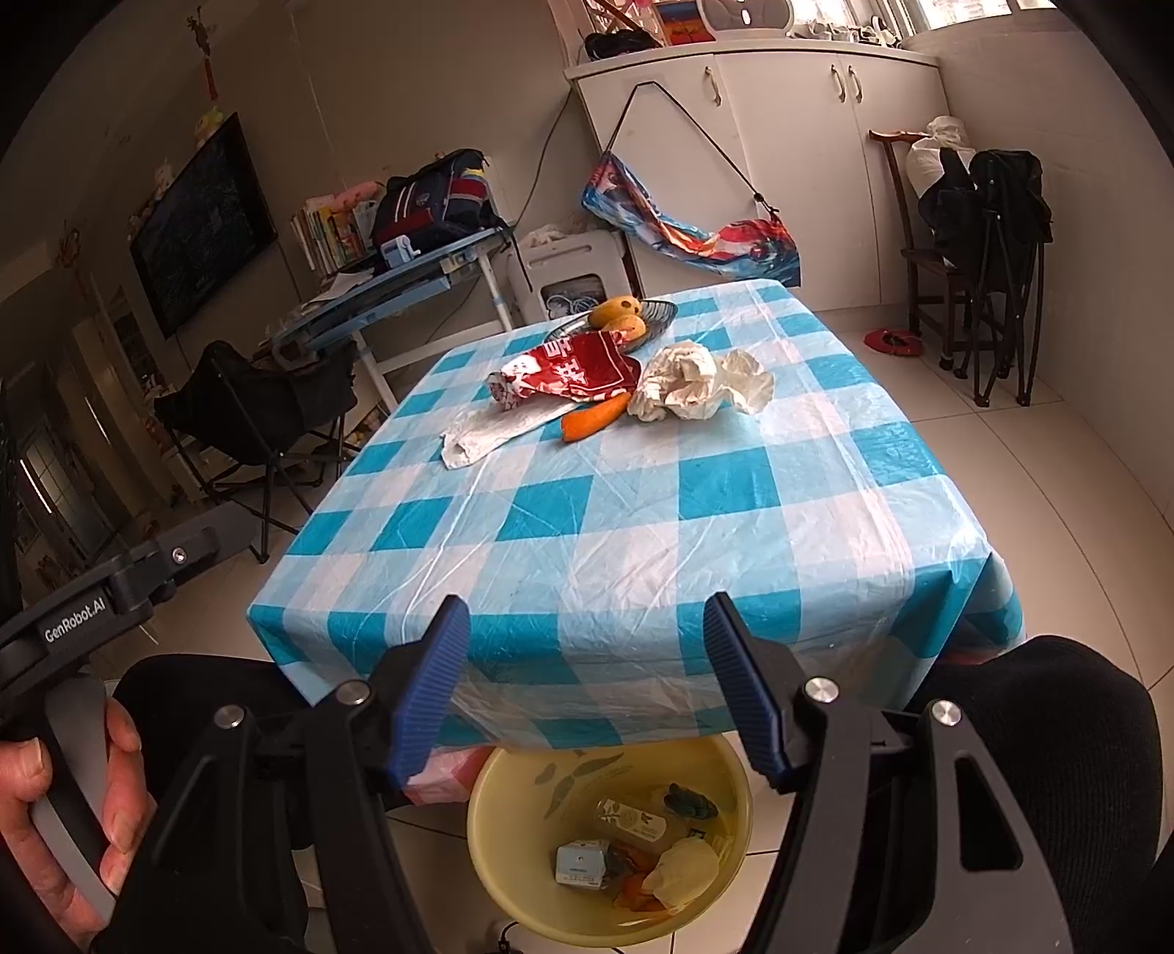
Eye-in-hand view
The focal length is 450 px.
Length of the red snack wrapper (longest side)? Looks like 13.0 cm.
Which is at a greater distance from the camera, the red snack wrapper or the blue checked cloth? The red snack wrapper is farther.
